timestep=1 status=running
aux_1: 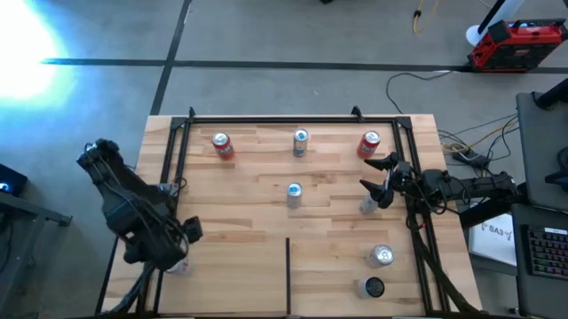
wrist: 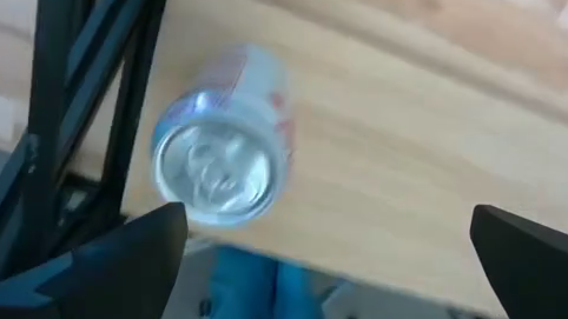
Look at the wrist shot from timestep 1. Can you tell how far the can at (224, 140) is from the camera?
16.0 centimeters
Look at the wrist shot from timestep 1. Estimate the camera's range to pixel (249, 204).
16.9 centimeters
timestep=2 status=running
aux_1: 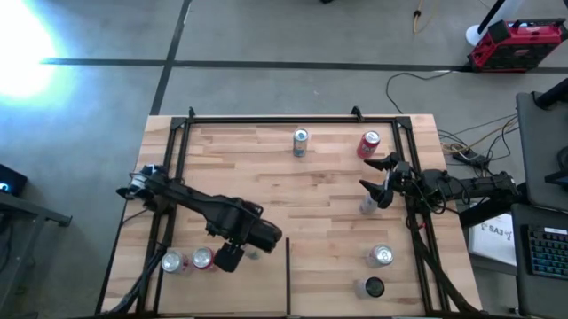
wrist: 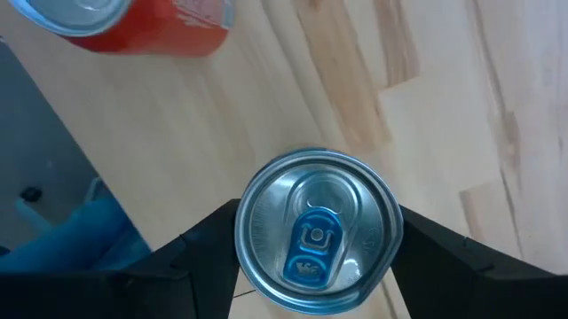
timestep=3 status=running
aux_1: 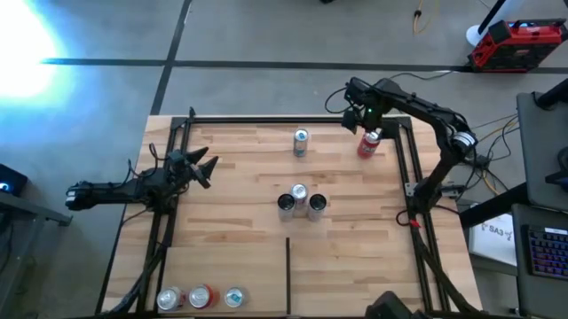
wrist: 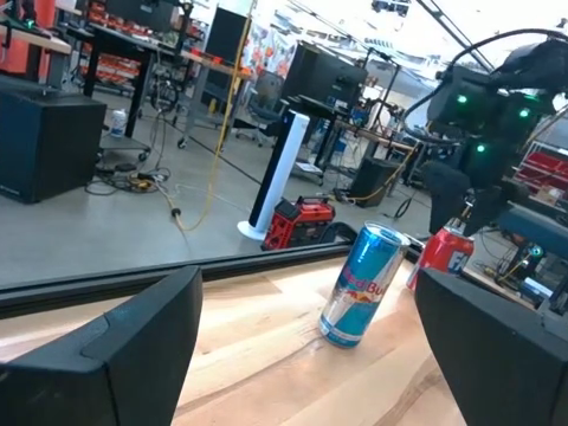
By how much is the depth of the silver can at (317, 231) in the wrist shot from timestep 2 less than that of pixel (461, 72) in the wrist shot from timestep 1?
22.1 centimeters
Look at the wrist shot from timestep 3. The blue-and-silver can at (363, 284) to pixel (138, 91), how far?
325.3 centimeters
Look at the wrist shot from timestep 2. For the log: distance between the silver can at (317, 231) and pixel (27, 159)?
165.4 centimeters
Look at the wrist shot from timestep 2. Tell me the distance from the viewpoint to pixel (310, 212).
8.7 centimeters
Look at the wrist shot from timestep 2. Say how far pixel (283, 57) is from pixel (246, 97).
4.2 centimeters
